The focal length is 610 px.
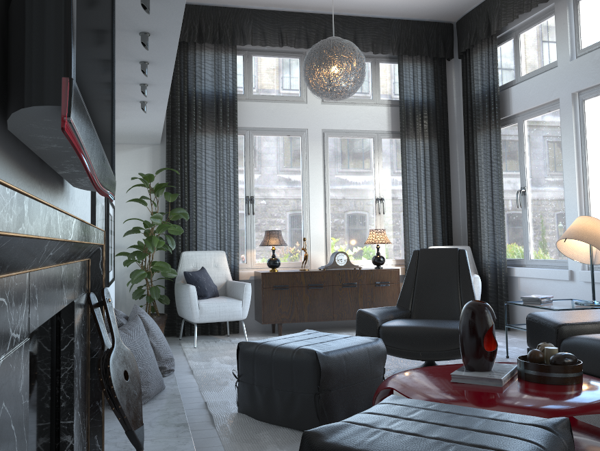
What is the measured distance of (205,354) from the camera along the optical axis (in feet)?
15.9

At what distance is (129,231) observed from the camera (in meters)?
5.39

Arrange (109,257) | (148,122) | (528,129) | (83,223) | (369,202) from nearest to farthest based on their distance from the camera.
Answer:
(83,223) → (109,257) → (148,122) → (528,129) → (369,202)

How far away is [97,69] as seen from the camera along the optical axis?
1.19m

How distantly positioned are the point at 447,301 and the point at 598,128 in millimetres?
2049

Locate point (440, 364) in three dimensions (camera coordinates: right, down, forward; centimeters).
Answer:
(99, 98, 436)

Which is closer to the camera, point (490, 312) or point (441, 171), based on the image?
point (490, 312)

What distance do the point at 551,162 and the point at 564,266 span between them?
3.06 ft

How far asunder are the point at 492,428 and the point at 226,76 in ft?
16.6

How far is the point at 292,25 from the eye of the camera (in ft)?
20.4

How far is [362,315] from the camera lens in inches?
150

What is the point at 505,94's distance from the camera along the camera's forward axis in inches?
237

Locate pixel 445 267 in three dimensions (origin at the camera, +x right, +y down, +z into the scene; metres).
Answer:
(1.01, 0.29, 4.25)

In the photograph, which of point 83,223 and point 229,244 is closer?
point 83,223

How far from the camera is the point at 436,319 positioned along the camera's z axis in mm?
3972

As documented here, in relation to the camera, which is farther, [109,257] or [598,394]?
[109,257]

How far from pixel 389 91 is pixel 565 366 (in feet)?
15.6

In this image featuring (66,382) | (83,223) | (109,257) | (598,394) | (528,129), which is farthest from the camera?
(528,129)

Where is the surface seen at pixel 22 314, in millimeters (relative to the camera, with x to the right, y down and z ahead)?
(-404, 129, 878)

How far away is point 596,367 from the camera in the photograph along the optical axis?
10.2 ft

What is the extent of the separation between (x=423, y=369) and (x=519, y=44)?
4226 mm

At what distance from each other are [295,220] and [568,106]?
2.77m

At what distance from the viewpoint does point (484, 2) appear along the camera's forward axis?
6087 mm
